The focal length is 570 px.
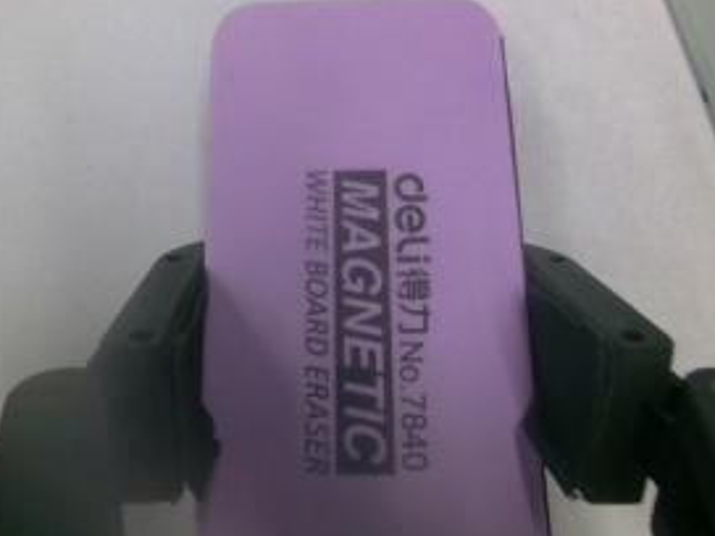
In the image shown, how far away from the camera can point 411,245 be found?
0.09m

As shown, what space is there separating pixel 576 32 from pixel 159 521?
0.14 m

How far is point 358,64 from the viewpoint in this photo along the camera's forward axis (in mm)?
86

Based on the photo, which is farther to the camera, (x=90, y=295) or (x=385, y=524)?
(x=90, y=295)

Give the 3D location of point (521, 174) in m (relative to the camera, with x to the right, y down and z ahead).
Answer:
(0.034, -0.020, 0.124)

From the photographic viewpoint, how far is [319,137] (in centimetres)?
8.6

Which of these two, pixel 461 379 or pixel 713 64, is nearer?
pixel 461 379

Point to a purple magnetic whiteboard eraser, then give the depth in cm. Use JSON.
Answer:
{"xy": [361, 198], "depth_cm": 8.5}

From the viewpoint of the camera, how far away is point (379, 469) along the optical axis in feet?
0.27

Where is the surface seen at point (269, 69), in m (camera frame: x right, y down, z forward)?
(-0.014, -0.031, 0.086)

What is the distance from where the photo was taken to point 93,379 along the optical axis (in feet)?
0.22

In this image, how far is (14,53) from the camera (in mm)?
126

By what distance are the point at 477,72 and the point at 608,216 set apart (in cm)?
5.4

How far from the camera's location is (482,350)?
0.277ft

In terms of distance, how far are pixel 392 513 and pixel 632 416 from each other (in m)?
0.03

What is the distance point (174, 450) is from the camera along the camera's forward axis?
0.237ft

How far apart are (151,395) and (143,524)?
0.05m

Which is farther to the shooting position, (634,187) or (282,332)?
(634,187)
